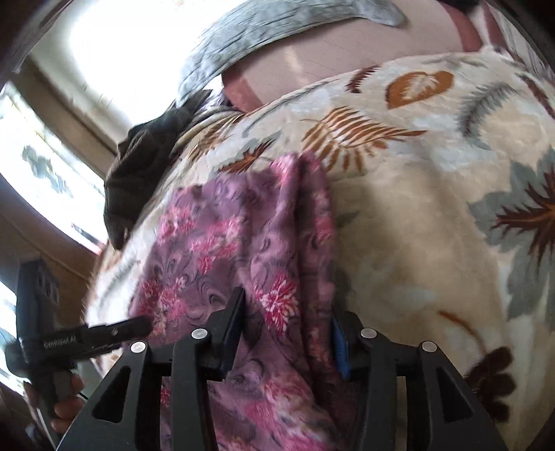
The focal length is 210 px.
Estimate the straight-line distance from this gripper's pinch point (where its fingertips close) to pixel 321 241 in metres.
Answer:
0.04

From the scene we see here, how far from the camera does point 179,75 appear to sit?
0.43 m

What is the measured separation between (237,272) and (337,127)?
0.753 ft

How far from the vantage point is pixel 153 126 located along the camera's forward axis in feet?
1.81

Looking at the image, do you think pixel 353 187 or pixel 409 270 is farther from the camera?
pixel 353 187

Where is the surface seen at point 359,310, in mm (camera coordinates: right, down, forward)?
(52, 48, 127)

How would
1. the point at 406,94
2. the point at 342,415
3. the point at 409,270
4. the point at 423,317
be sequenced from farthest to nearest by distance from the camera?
1. the point at 406,94
2. the point at 409,270
3. the point at 423,317
4. the point at 342,415

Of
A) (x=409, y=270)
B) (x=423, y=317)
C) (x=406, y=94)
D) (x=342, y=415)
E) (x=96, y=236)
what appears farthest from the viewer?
(x=96, y=236)

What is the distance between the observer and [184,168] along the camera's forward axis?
45.4 cm

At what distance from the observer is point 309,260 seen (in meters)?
0.13

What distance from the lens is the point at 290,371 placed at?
8.6 centimetres

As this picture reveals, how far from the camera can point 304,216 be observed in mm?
148

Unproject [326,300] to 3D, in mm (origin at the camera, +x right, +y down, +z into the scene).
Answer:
(25, 34, 109)

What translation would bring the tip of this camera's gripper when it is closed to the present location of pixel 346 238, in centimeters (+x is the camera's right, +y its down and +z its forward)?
(5.0, -3.5, 3.1)

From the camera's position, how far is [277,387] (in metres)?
0.08

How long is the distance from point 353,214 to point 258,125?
33.2 cm

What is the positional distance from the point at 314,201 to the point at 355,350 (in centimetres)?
10.6

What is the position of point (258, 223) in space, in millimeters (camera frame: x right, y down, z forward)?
(-17, -10, 161)

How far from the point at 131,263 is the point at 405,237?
16.60 inches

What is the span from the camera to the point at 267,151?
1.004ft

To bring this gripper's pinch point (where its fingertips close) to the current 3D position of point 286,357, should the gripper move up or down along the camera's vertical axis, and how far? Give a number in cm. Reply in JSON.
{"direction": "down", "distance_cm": 2.1}

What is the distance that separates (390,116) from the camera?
0.712ft

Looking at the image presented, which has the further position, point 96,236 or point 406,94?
point 96,236

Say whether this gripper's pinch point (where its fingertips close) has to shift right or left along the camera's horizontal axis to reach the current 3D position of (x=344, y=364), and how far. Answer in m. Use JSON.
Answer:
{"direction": "right", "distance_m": 0.025}

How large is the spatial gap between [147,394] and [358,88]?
0.45m

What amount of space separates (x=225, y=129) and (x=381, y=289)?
52.0 centimetres

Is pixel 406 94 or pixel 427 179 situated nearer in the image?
pixel 427 179
